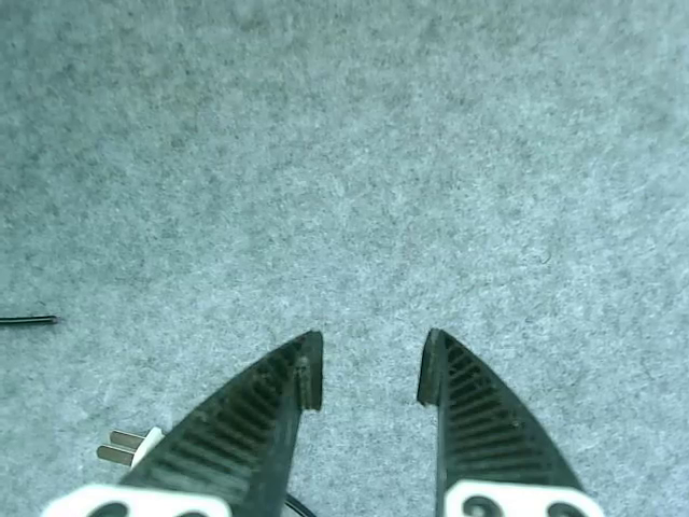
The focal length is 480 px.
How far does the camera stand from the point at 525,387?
20.9cm

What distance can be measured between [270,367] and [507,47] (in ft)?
0.507

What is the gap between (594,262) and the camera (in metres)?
0.202

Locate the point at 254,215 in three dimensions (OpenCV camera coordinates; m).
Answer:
(-0.042, -0.018, 0.198)

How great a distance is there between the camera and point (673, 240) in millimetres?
202

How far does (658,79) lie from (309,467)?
21.6 centimetres

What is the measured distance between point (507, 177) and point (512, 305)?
53 mm

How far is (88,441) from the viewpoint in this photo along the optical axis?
0.211 metres

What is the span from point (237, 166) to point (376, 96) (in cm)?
6.2

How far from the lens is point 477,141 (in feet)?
0.639

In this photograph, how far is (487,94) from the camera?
7.57 inches

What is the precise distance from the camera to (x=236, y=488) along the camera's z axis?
0.079 meters

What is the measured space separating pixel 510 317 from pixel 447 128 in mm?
83

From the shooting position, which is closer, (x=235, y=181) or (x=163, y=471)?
(x=163, y=471)

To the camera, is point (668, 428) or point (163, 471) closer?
point (163, 471)

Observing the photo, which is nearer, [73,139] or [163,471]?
[163,471]

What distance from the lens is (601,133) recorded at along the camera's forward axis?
0.195 m

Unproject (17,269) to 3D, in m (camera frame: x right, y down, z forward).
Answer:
(-0.139, 0.004, 0.200)

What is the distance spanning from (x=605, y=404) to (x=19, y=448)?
0.837 ft

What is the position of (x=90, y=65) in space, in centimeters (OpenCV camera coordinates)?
(-10.3, -7.5, 18.9)

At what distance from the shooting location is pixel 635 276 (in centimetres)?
20.3
